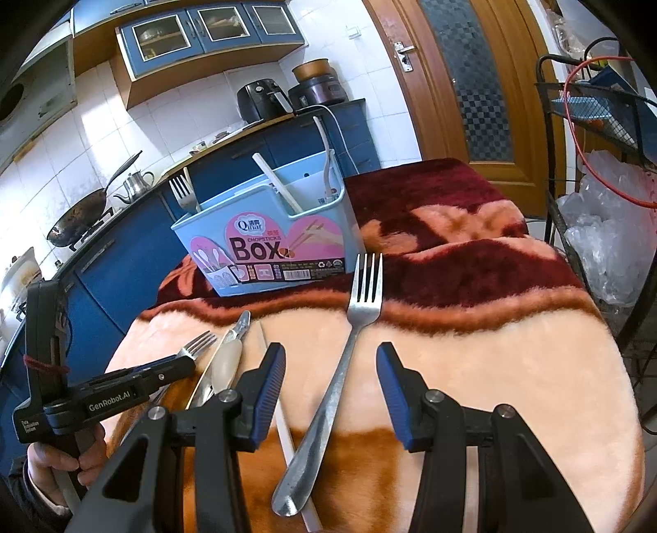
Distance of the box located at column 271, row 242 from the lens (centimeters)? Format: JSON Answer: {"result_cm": 22.3}
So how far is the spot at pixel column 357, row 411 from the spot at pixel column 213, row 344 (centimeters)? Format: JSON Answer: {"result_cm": 15.7}
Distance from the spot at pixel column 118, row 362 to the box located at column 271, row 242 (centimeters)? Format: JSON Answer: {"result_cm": 31.0}
